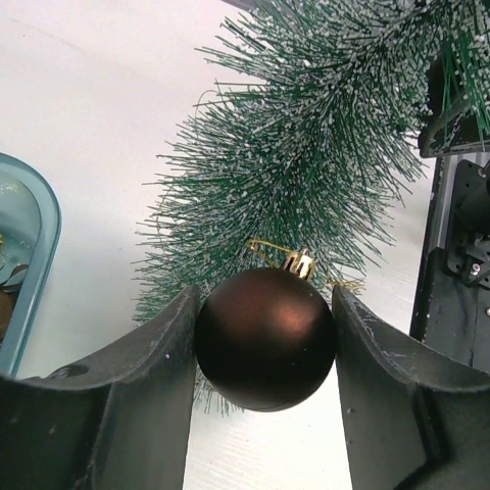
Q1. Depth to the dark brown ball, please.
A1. about 12.0 centimeters

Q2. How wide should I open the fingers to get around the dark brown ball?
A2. about 4.6 centimeters

